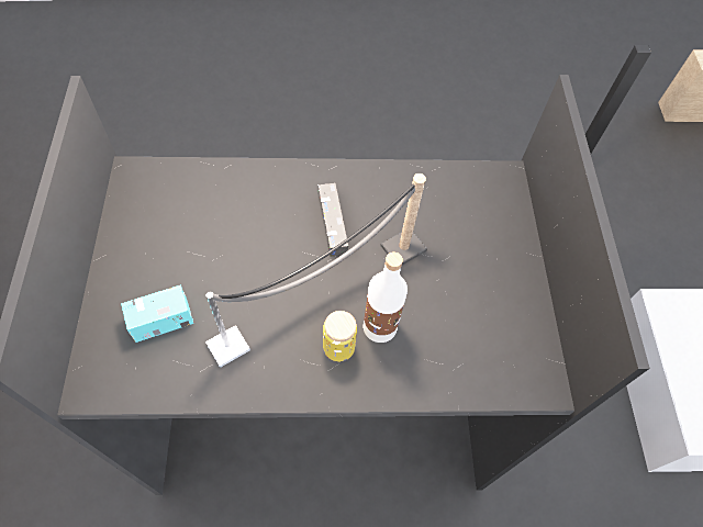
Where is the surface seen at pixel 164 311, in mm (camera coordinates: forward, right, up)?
(1269, -393, -100)

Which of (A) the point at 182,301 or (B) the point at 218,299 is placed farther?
(A) the point at 182,301

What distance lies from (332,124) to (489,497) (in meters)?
1.761

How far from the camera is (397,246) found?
1.436 metres

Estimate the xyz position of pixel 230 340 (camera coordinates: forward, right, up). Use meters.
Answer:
(1.299, -0.261, -0.167)

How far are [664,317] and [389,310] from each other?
1.398 m

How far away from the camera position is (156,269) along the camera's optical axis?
1.394 meters

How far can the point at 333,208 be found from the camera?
1.452m

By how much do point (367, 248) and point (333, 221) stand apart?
0.343 feet

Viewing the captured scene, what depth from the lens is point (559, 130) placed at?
1.356m

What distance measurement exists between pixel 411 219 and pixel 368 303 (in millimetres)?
226

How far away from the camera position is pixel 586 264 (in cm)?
121.9

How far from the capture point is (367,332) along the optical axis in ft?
4.317

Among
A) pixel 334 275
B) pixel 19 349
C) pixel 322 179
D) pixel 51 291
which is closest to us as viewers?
pixel 19 349

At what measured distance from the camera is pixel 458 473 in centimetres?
210.2

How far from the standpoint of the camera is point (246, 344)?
4.260ft

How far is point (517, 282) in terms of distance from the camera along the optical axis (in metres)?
1.418

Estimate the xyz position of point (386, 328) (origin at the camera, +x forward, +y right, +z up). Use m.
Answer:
(1.263, 0.072, -0.137)

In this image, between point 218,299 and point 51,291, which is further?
point 51,291

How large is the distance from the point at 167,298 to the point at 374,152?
1.698 metres

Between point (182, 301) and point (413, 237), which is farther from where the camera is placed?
point (413, 237)

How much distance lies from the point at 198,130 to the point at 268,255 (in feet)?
5.258

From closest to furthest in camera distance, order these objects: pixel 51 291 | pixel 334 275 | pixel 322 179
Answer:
pixel 51 291 < pixel 334 275 < pixel 322 179
